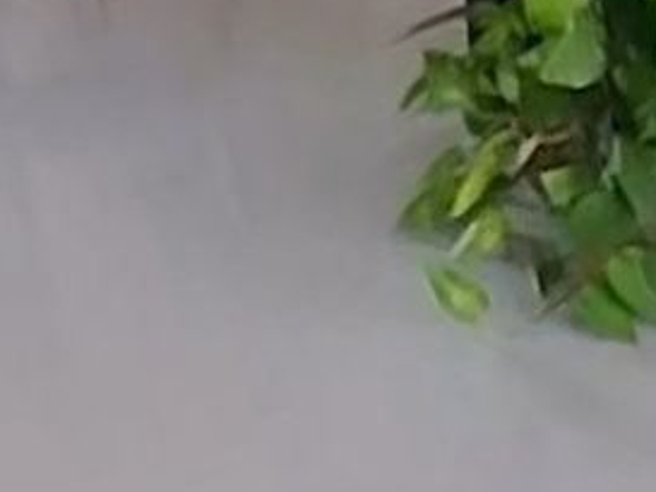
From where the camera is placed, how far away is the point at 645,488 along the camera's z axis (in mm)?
1568

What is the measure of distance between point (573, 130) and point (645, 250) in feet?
0.45

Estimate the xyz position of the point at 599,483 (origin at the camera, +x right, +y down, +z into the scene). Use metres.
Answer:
(0.238, 0.209, 1.585)

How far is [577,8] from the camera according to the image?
68.00 inches

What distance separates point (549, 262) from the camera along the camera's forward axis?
1.80m

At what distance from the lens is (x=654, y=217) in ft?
5.64

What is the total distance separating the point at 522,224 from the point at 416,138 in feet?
0.95

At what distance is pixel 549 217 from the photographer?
1784mm

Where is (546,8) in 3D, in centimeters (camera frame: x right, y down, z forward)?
(20.9, -22.8, 173.0)

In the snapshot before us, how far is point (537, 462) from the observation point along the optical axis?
5.300ft

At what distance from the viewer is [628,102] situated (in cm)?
169.0

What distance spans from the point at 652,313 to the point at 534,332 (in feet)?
0.39

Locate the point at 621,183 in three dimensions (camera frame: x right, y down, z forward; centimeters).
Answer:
(28.1, -6.0, 172.8)

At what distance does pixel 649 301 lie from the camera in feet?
5.63

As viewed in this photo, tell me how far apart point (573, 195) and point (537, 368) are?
0.638 ft

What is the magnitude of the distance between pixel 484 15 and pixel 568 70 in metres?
0.23

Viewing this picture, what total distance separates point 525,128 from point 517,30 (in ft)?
0.35

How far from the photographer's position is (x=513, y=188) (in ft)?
5.88
